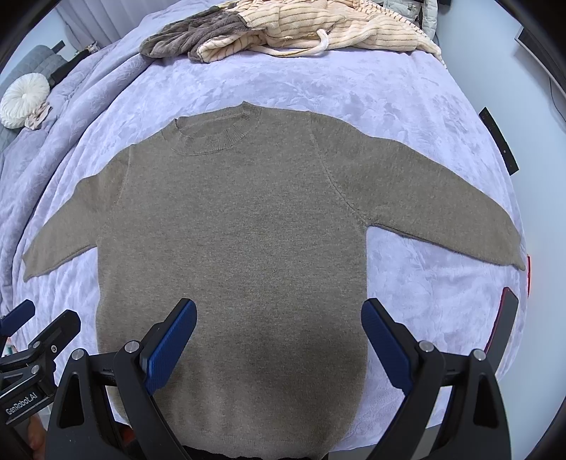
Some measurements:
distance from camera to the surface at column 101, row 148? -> About 32.7 centimetres.
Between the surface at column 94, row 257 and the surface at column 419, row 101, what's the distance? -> About 67.1 centimetres.
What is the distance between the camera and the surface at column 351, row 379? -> About 20.9 centimetres.
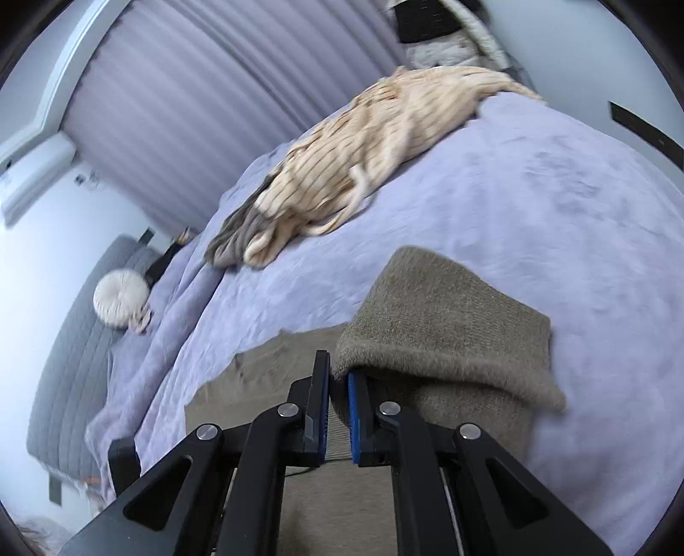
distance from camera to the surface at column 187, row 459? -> About 5.1 centimetres.
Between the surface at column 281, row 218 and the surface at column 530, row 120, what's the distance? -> About 49.0 centimetres.
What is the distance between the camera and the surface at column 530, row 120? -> About 25.5 centimetres.
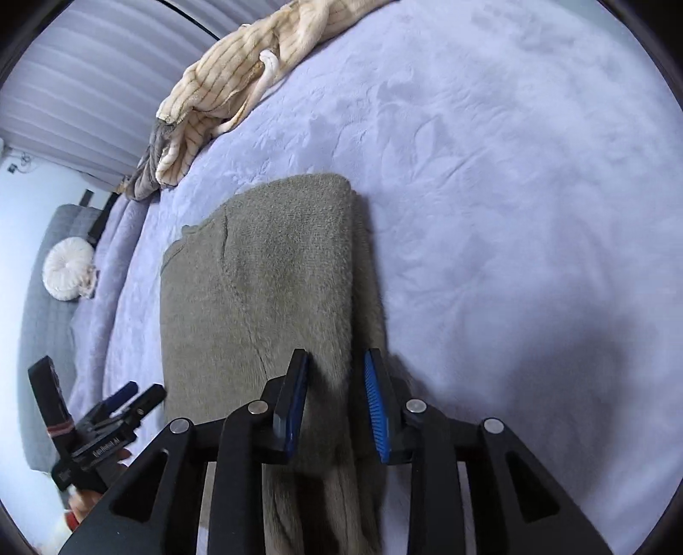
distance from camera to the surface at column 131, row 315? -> About 40.0 centimetres.
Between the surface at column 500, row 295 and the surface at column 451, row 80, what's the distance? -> About 15.0 centimetres.
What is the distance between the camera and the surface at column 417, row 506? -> About 4.5 centimetres.
